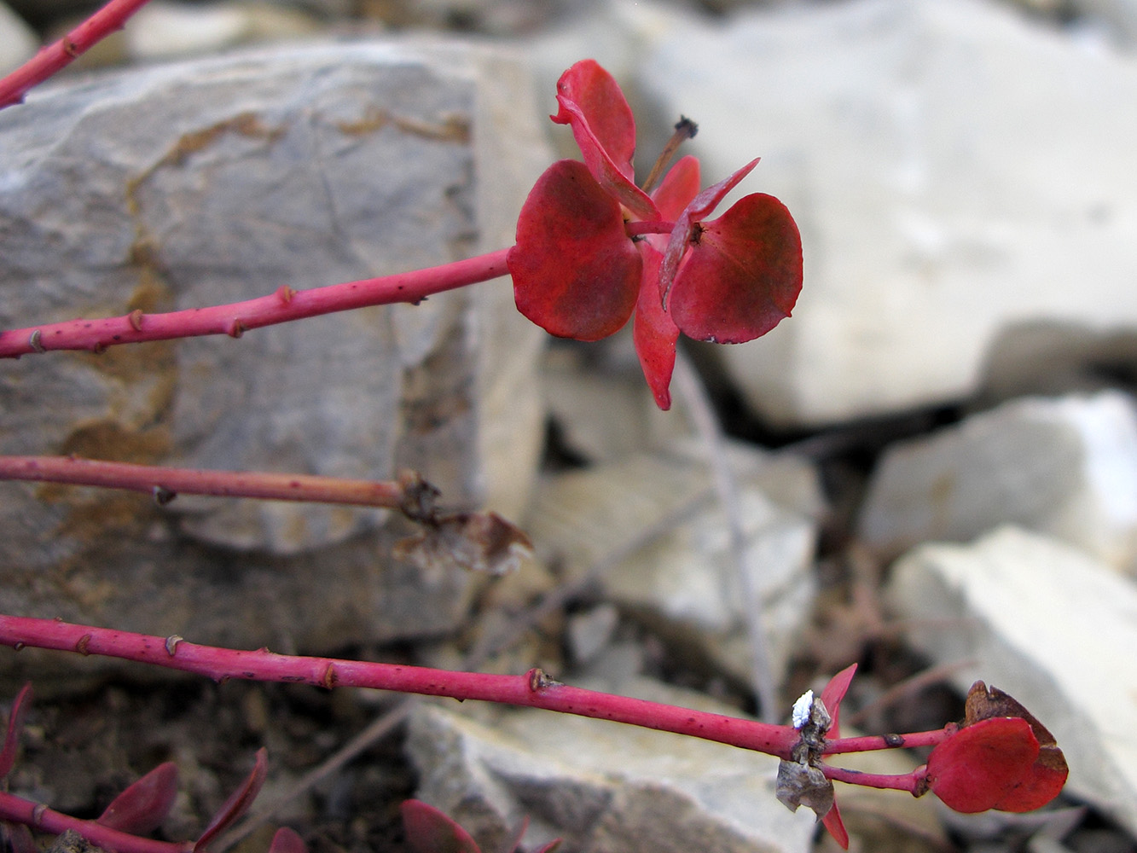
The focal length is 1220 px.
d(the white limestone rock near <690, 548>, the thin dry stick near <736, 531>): 0.7 inches
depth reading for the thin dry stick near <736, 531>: 8.4 inches
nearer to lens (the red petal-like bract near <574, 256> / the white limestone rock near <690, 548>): the red petal-like bract
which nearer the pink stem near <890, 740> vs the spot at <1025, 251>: the pink stem near <890, 740>
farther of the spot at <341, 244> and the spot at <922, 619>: the spot at <922, 619>
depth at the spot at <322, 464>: 6.7 inches
